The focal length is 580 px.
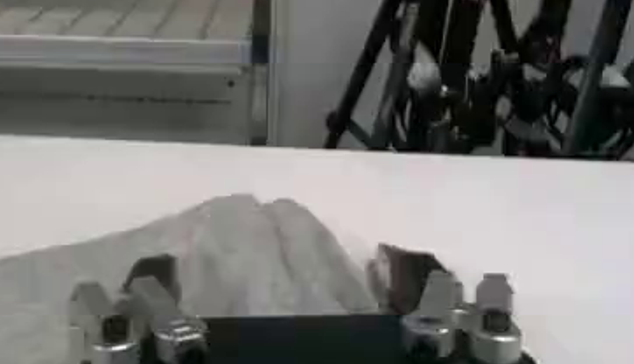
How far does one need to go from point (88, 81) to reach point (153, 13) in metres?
0.31

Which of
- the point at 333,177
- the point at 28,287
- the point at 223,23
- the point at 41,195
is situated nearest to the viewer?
the point at 28,287

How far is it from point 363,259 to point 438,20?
21.68 inches

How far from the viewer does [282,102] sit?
1.19 meters

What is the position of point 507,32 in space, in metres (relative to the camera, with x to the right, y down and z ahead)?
(0.270, -0.214, 0.837)

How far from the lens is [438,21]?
722mm

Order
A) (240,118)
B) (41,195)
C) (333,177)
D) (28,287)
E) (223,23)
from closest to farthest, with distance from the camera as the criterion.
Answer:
(28,287) < (41,195) < (333,177) < (223,23) < (240,118)

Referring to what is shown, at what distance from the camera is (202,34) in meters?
0.72

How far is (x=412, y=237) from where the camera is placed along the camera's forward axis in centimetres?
25.4

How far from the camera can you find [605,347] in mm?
207

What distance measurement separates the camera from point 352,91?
105.1 cm

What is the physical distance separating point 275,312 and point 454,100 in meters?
0.59

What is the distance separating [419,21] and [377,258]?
56.3 cm

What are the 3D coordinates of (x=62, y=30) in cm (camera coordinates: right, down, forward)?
(-32.6, -19.3, 70.5)

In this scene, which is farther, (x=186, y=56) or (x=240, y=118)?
(x=240, y=118)

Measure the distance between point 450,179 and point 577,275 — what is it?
80mm

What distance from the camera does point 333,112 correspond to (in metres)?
1.10

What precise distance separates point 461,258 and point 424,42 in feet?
1.83

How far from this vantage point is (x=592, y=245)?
0.26 meters

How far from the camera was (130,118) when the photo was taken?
1.06m

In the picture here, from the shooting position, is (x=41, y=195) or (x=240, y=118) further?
(x=240, y=118)

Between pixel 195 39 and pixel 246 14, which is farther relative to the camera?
pixel 246 14

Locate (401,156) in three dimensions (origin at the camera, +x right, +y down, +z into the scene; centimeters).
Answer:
(4.5, -1.4, 31.8)
